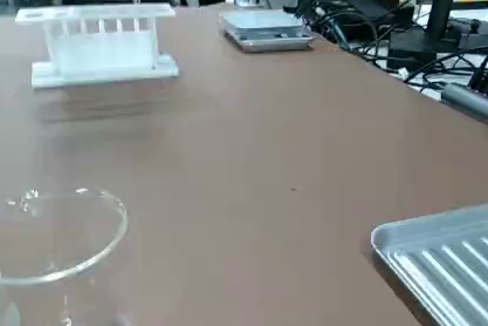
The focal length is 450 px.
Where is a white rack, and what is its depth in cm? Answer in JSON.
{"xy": [105, 42], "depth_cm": 67.3}
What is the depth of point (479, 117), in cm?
61.2
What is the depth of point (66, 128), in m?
0.55
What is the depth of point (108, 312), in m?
0.30
